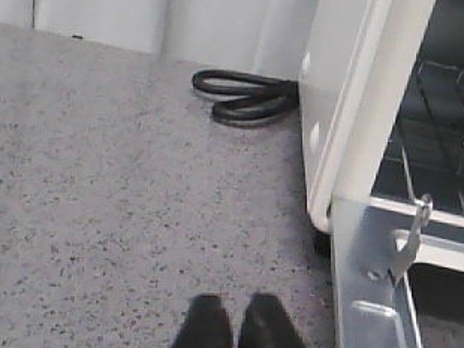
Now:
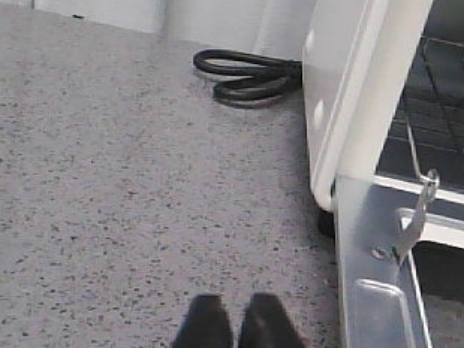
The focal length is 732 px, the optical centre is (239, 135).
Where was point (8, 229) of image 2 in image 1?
[8, 250]
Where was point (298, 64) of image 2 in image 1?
[295, 85]
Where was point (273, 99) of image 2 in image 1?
[270, 119]
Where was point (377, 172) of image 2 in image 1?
[373, 193]
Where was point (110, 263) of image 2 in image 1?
[108, 284]
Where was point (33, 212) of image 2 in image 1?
[33, 233]
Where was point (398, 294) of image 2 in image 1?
[393, 316]
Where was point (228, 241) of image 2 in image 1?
[225, 261]
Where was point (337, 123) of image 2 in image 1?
[334, 143]
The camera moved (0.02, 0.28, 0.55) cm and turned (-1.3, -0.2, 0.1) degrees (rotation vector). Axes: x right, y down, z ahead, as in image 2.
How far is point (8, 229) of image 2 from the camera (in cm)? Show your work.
In image 1: (8, 250)
Lens distortion: small
With the camera's turn undone = (8, 250) rotated by (1.3, 0.2, -0.1) degrees = (12, 233)
Disparity in x = 12 − 8 = 4 px, too small to triangulate
Depth ≈ 33.4 cm
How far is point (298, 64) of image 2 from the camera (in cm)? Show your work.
In image 1: (295, 85)
Lens distortion: small
With the camera's turn undone = (295, 85) rotated by (1.3, 0.2, -0.1) degrees = (298, 68)
Disparity in y = 68 − 64 = 4 px, too small to triangulate
Depth ≈ 55.1 cm
